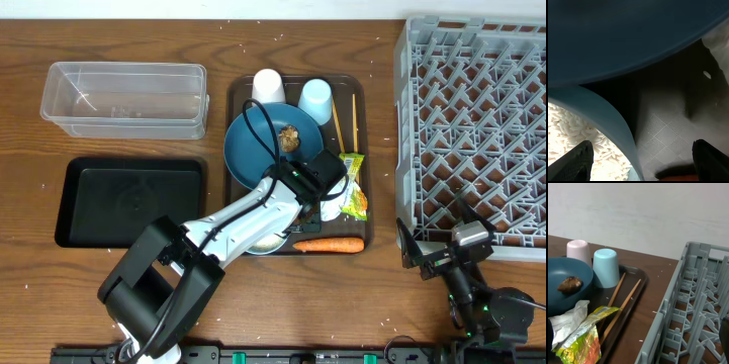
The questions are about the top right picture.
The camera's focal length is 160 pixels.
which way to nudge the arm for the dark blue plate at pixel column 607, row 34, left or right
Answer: The dark blue plate at pixel column 607, row 34? left.
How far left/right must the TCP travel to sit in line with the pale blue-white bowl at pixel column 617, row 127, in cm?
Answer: Roughly 1.2 cm left for the pale blue-white bowl at pixel column 617, row 127.
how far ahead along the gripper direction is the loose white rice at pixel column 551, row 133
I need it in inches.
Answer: 0.5 in.
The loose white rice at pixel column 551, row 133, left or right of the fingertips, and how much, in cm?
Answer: Probably 6.0 cm left.
